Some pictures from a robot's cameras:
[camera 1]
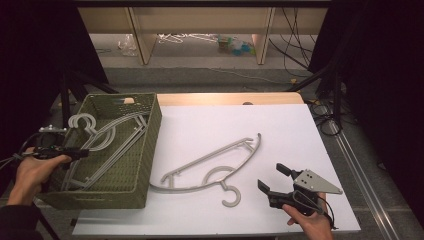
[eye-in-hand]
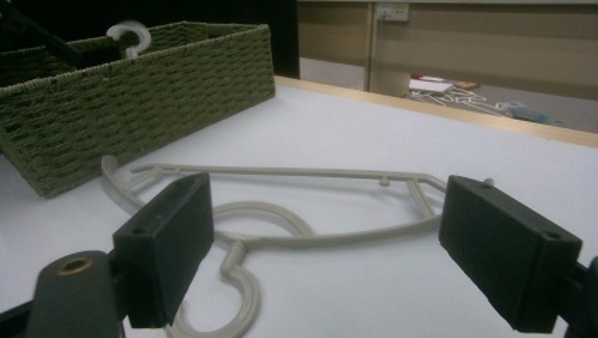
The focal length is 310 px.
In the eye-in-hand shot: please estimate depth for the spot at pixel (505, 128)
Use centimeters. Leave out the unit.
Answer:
44.1
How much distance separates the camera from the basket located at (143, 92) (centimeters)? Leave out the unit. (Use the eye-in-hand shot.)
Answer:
38.1
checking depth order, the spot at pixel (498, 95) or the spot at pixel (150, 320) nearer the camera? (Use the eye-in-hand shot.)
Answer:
spot at pixel (150, 320)
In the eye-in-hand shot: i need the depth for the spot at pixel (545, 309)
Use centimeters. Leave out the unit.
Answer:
6.9
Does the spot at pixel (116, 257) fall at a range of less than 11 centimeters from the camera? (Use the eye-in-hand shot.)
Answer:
Yep.
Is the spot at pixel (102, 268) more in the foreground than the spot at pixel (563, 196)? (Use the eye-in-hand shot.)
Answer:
Yep.
